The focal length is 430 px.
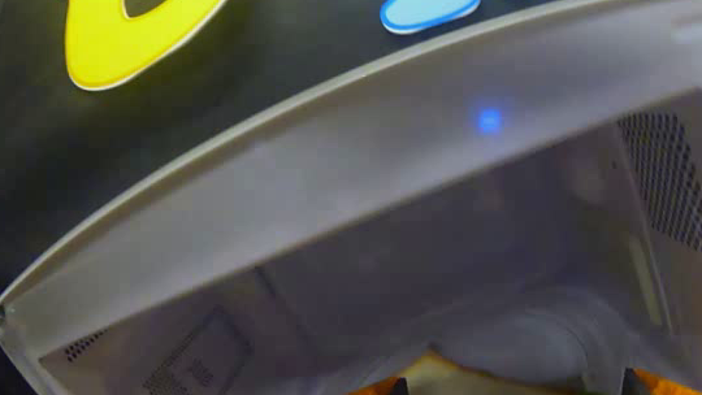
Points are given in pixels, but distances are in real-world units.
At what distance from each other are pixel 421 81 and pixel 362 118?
1.5 cm

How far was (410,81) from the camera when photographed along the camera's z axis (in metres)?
0.079

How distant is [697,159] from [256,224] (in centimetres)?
11.3

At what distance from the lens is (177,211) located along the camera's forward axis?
0.095 m

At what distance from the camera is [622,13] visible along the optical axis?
0.068m

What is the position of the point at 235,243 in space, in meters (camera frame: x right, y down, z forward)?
(-0.027, 0.011, 0.093)

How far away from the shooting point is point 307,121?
0.277 ft

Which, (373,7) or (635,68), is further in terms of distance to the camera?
(373,7)

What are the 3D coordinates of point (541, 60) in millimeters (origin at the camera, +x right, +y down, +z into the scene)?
(36, -32, 74)

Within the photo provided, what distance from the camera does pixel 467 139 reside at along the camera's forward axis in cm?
8.0

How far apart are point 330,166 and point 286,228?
0.018m

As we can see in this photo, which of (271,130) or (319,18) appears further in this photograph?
(319,18)

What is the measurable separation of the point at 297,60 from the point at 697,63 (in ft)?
1.264

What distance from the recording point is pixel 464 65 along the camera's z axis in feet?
0.252

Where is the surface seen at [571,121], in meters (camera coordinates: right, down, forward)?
(0.044, -0.018, 0.075)

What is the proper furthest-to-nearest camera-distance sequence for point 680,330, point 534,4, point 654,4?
1. point 534,4
2. point 680,330
3. point 654,4

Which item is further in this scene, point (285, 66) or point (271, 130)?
point (285, 66)

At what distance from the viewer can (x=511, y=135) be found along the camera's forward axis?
0.079 meters

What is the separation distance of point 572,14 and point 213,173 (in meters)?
0.086

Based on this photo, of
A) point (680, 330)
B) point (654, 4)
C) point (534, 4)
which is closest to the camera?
point (654, 4)

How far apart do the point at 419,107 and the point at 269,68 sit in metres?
0.368

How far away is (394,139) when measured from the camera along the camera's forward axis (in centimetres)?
8.3

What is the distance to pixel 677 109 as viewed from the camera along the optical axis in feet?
0.268
